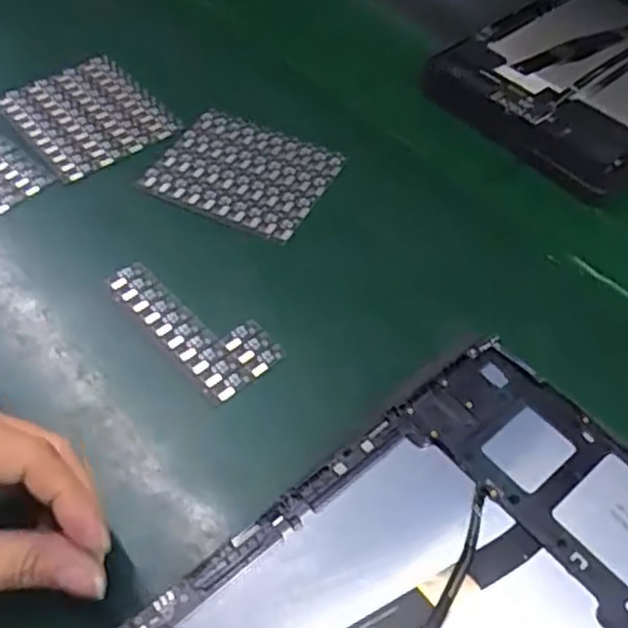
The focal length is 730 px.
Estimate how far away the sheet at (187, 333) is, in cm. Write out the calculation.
Edges: (137, 263), (249, 383)
Actual size ~ 8.3 cm
Apparent size = sqrt((249 - 137)**2 + (383 - 263)**2) = 164 px
Distance from the camera = focal length * actual size / apparent size = 730 * 8.3 / 164 = 36.9 cm
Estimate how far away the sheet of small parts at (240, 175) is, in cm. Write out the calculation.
Edges: (137, 184), (344, 158)
Actual size ~ 12.6 cm
Apparent size = sqrt((344 - 137)**2 + (184 - 158)**2) = 209 px
Distance from the camera = focal length * actual size / apparent size = 730 * 12.6 / 209 = 44.0 cm
